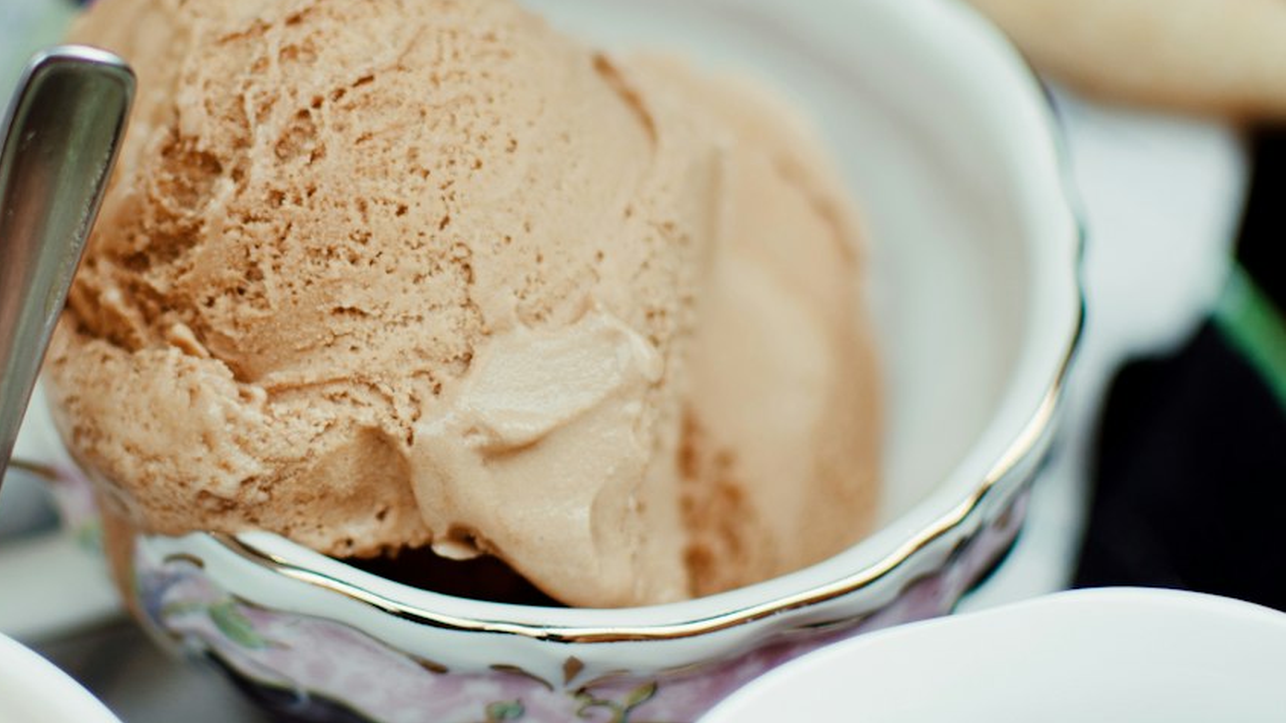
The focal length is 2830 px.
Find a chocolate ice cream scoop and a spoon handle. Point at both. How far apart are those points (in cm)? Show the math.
Chocolate ice cream scoop: at (436, 285), depth ≈ 26.3 cm
Spoon handle: at (2, 349), depth ≈ 25.1 cm
Gap in the image plane ≈ 3.9 cm
Depth gap = 26.3 - 25.1 = 1.2 cm
Total distance = √(gap in the image plane² + depth gap²) = √(3.9² + 1.2²) = 4.1 cm
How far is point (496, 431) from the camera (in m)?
0.256
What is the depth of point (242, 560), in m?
0.260
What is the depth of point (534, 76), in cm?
27.3
